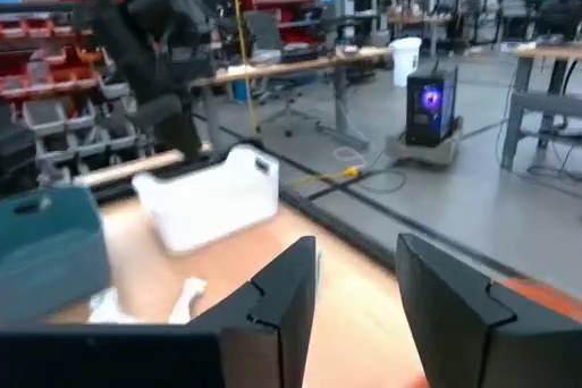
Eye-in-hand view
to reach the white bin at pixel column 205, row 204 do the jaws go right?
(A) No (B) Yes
(A)
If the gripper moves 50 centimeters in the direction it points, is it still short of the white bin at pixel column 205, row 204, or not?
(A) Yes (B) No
(B)
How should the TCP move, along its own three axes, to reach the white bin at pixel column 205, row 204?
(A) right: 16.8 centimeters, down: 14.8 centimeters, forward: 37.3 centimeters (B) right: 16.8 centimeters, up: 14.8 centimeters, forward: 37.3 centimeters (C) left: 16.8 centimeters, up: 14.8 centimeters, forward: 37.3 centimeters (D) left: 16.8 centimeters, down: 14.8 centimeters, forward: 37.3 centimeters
(D)
